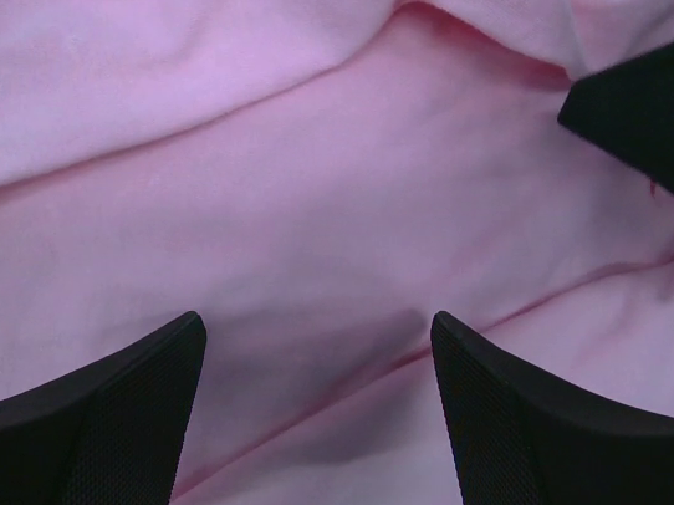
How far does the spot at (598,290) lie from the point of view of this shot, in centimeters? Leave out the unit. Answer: 17.6
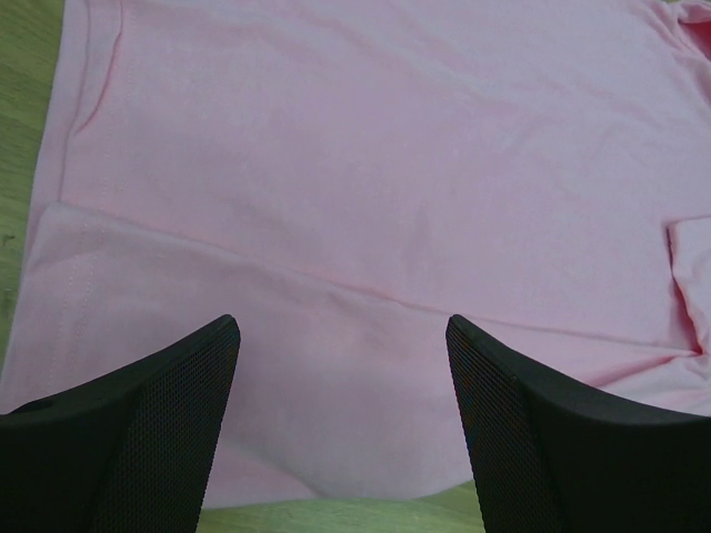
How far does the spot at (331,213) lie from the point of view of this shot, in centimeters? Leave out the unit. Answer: 22.6
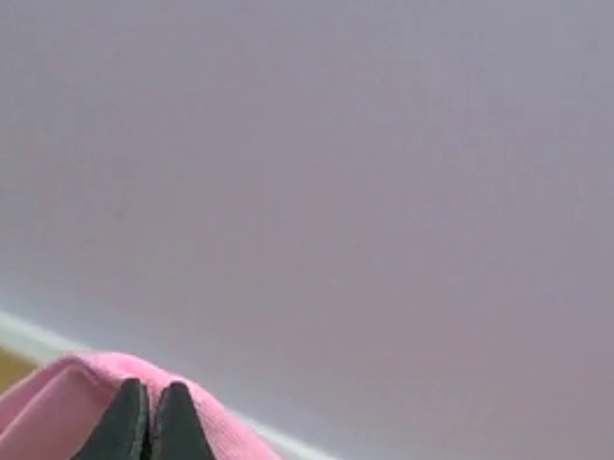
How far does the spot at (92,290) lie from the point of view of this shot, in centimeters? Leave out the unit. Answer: 69.4
